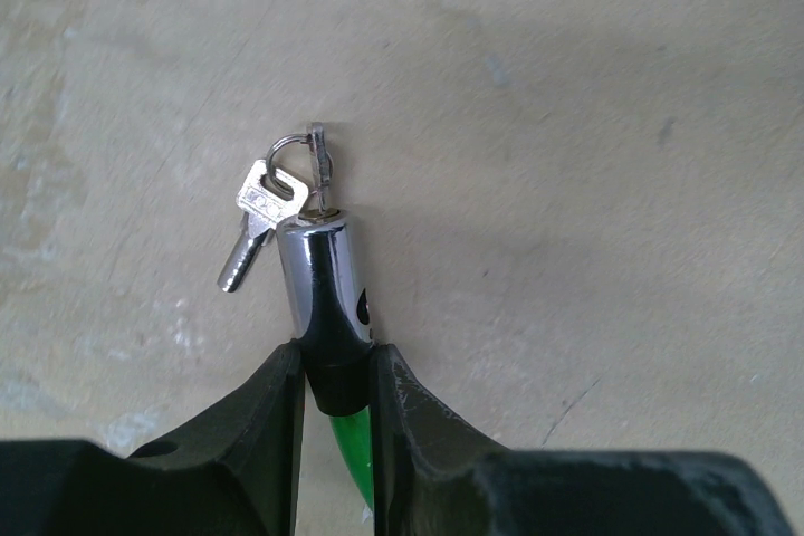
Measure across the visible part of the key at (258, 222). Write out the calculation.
Real size: about 4.0 cm
Edge pixels: (223, 289), (285, 172)
Size in pixels = sqrt((285 - 223)^2 + (289 - 172)^2) = 132 px
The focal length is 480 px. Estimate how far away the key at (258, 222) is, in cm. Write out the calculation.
Distance = focal length * real size / size in pixels = 480 * 4.0 / 132 = 14.5 cm
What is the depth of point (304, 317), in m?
0.13
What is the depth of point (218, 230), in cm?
14.3
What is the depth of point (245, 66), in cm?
13.1
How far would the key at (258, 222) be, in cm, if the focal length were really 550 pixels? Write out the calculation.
Distance = focal length * real size / size in pixels = 550 * 4.0 / 132 = 16.7 cm
